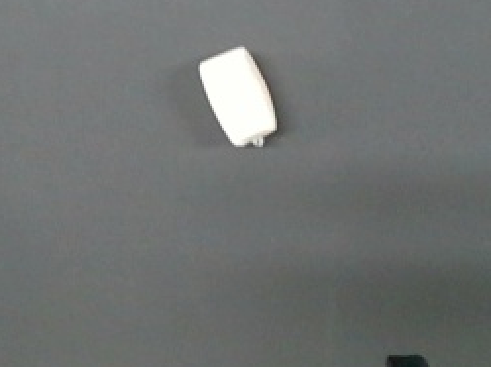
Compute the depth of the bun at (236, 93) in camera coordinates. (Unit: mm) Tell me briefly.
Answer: In camera coordinates, the bun at (236, 93) has a depth of 508 millimeters.
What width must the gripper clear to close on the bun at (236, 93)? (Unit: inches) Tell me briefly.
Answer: Edge to edge, the bun at (236, 93) spans 1.5 inches.
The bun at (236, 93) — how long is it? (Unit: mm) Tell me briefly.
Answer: The span of the bun at (236, 93) along its longest direction is 66 millimeters.
